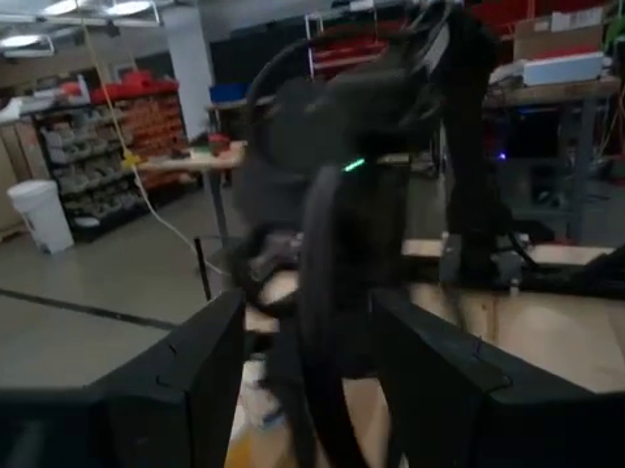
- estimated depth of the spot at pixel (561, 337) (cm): 57.3
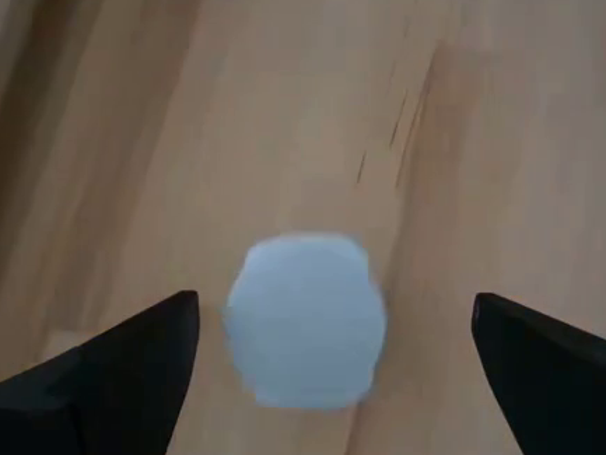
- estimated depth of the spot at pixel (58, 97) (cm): 21.1
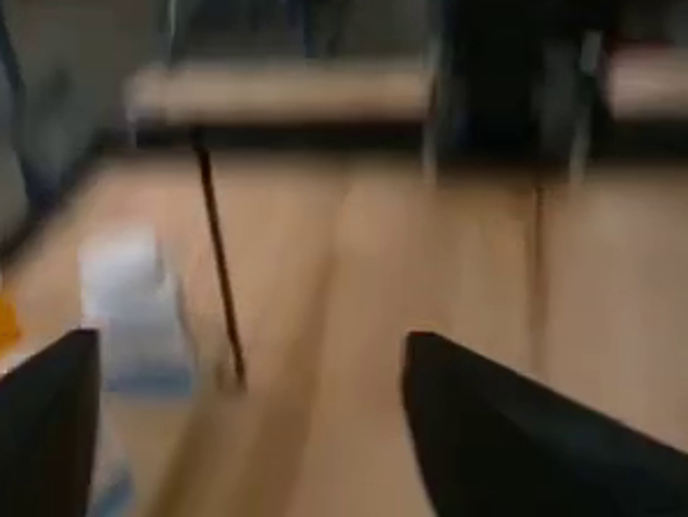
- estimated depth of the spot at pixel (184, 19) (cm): 332.5
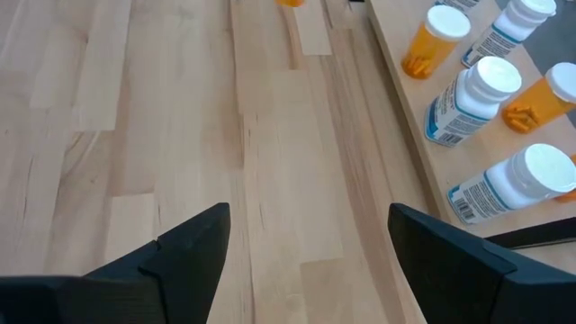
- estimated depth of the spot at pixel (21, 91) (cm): 32.9
